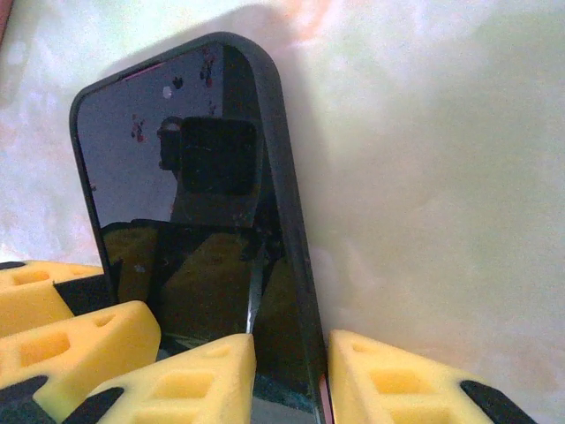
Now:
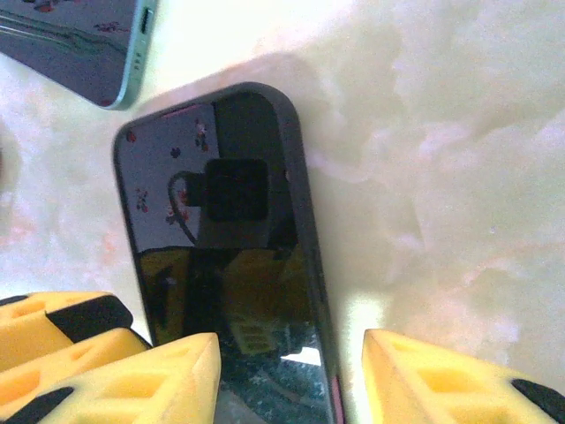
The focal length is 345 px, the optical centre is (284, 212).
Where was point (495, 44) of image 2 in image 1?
out of view
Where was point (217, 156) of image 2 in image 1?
moved
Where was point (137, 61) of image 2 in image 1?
out of view
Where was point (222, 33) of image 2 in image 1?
out of view
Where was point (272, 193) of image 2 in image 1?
moved
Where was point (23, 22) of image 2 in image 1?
out of view
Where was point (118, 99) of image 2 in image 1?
out of view
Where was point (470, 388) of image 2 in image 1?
on the gripper
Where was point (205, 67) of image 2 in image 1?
out of view
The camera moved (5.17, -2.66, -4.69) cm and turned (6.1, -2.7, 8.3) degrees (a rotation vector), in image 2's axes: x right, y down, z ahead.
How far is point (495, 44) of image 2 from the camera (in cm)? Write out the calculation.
In image 1: out of view, so can't triangulate
Depth by eye ≈ 7.7 cm
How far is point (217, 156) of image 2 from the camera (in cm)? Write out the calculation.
In image 1: it moved, so can't triangulate
Depth by eye ≈ 10.2 cm
